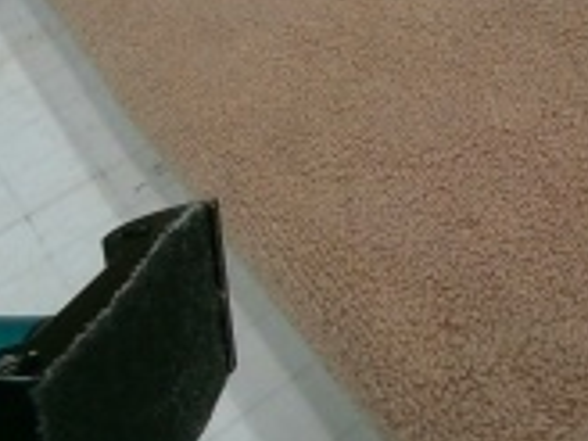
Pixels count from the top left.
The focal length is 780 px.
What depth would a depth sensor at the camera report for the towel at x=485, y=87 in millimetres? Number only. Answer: 196
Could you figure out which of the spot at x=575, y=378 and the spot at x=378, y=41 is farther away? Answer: spot at x=378, y=41
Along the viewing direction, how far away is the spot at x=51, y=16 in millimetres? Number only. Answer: 309
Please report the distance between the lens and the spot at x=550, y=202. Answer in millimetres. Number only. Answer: 166
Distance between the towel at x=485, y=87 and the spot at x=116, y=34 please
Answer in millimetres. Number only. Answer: 116
